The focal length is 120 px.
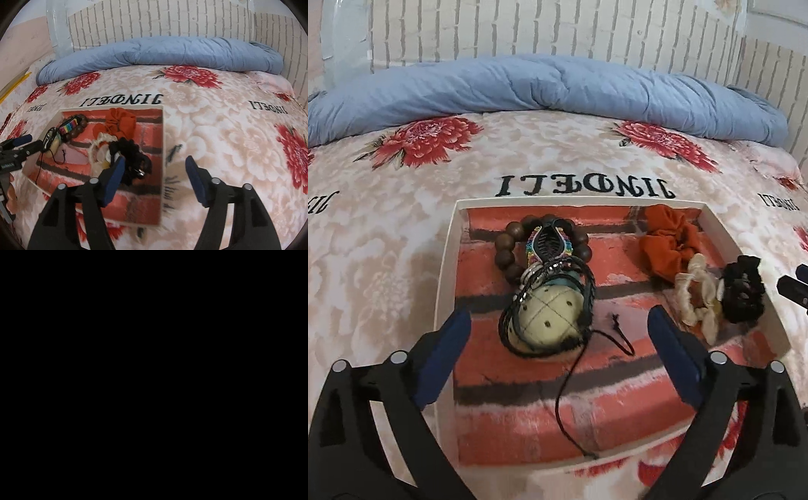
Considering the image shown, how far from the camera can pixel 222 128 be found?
0.237m

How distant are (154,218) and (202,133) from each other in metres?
0.189

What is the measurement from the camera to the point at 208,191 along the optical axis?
0.211 feet

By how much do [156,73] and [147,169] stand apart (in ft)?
1.484

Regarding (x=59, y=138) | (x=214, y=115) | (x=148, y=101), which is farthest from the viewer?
(x=148, y=101)

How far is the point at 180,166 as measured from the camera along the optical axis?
19.6 cm

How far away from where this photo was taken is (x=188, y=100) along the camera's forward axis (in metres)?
0.317

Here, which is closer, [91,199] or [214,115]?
[91,199]

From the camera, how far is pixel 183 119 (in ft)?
0.897

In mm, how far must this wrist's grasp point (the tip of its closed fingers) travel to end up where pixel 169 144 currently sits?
105

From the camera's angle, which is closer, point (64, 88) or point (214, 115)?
point (214, 115)

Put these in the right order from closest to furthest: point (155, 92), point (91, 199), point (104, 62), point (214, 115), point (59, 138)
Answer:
point (91, 199) → point (59, 138) → point (214, 115) → point (155, 92) → point (104, 62)

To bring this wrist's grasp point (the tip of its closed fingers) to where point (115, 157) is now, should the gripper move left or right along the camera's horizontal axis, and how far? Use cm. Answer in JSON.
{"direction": "left", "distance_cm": 5.6}

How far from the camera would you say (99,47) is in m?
0.603

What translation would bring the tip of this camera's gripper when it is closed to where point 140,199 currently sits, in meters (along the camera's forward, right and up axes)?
(0.027, -0.022, -0.075)

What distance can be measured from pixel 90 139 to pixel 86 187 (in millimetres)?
205

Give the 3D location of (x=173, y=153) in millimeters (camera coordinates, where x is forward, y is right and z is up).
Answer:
(215, 35, -52)

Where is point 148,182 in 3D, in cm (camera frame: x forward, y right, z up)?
(17.6, -1.0, -9.1)

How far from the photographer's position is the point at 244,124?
243 millimetres

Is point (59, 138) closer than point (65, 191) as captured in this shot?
No

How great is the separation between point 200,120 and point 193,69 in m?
0.390

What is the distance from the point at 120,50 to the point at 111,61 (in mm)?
82

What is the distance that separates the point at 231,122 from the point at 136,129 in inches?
9.09

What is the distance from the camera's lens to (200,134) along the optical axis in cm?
23.5

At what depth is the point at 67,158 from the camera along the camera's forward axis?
18.6 cm

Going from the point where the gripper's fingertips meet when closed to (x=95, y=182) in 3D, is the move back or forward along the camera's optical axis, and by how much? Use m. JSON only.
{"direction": "back", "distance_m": 0.060}

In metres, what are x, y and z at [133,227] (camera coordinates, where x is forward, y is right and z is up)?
(0.113, -0.028, -0.133)
